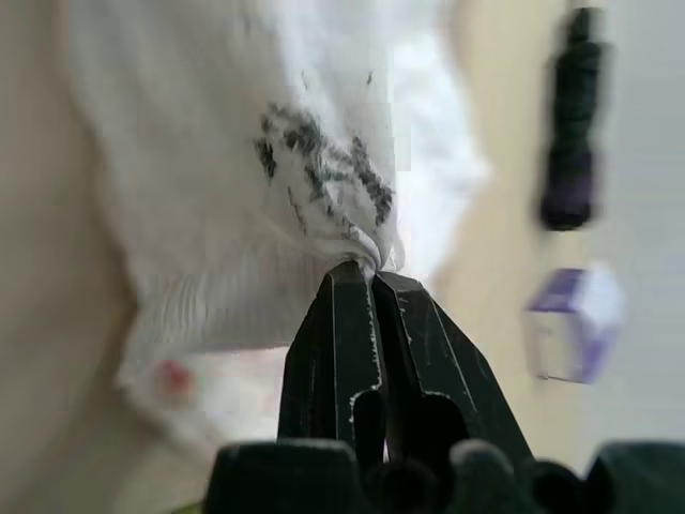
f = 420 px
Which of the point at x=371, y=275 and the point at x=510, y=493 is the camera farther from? point at x=371, y=275
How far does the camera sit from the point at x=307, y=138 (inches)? 3.2
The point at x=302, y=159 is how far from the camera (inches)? 3.2
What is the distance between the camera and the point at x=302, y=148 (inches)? 3.2
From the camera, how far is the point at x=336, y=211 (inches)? 3.2
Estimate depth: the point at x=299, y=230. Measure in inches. 3.4
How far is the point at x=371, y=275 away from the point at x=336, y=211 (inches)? 0.6
